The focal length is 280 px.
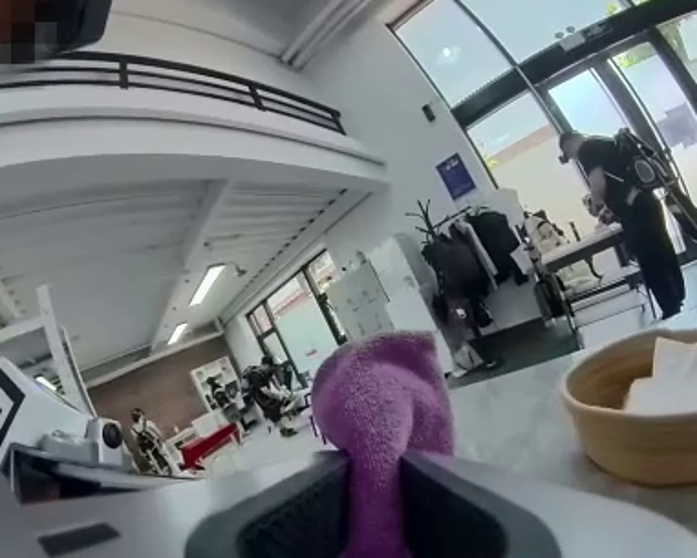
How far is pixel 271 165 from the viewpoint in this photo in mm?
2190

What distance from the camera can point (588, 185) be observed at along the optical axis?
223.1cm

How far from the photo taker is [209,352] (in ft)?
18.284

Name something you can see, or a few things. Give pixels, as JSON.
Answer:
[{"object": "purple terry cloth", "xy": [383, 397]}, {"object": "round wooden bowl", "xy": [663, 405]}]

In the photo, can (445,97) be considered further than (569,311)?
Yes

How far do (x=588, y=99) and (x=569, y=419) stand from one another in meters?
3.551

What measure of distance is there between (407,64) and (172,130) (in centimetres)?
286.3

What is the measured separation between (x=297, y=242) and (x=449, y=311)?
9.080 feet

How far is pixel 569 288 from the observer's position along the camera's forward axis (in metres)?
1.828

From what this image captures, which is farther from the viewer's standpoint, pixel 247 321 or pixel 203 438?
pixel 247 321

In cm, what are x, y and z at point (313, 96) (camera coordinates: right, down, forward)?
(-53.6, -263.6, 369.6)

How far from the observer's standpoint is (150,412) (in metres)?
4.465

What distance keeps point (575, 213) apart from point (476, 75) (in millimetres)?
1964

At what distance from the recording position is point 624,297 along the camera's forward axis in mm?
1958

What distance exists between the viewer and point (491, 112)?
9.042 ft

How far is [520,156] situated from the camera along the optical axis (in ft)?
8.821

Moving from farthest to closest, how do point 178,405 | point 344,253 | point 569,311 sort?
point 178,405 > point 344,253 > point 569,311

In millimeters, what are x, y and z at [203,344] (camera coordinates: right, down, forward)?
(-3152, 1354, 5582)
